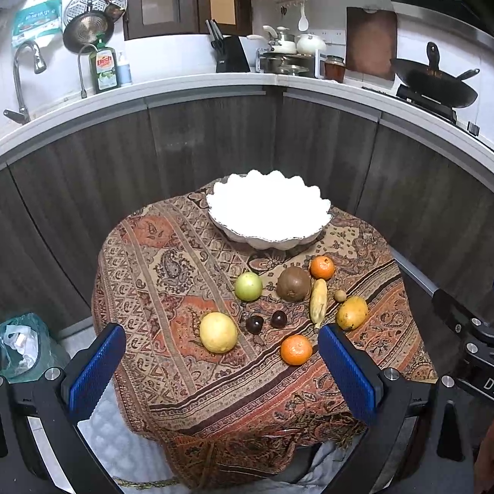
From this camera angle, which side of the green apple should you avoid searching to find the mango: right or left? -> left
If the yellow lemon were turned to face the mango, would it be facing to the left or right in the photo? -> right
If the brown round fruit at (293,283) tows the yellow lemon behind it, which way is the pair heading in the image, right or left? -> right
